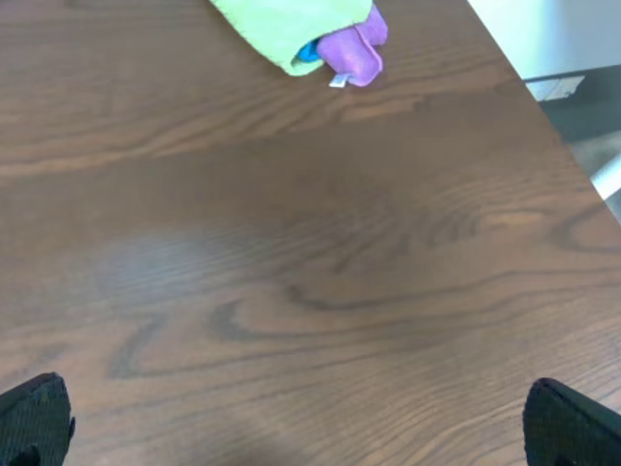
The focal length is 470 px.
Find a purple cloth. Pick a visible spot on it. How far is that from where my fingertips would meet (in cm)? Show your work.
Where the fingertips would meet: at (289, 414), depth: about 9.5 cm
Purple cloth: at (348, 54), depth: about 56.4 cm
Ahead = object depth - fingertip depth = 56.4 - 9.5 = 46.9 cm
Right of the fingertips: about 6.9 cm
Down from the fingertips: about -26.1 cm
Total distance = sqrt(ahead^2 + right^2 + down^2) = sqrt(46.9^2 + 6.9^2 + (-26.1)^2) = 54.1 cm
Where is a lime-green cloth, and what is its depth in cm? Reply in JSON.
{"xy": [281, 15], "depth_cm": 55.8}
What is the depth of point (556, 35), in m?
1.19
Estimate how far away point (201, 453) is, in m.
0.39
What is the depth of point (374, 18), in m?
0.60
